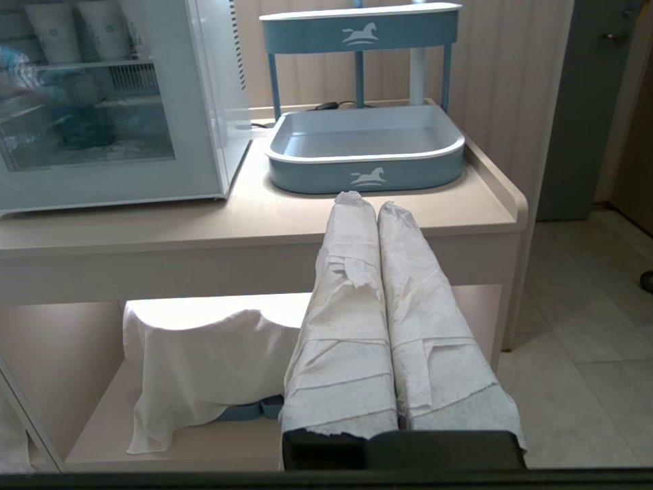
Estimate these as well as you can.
Please determine how far apart point (568, 273) and the tiled floor at pixel (614, 354) are.
1) 48.9 cm
2) 86.4 cm
3) 152.5 cm
Answer:
1)
Please determine how far apart point (609, 62) and point (133, 165) are.
1) 220.6 cm
2) 102.6 cm
Answer:
1)
Please determine how far apart point (239, 282) and point (69, 142) are.
1) 32.4 cm
2) 23.0 cm
Answer:
1)
Please determine how far apart point (191, 88) and point (550, 209) are.
1) 226.8 cm
2) 113.8 cm
Answer:
1)
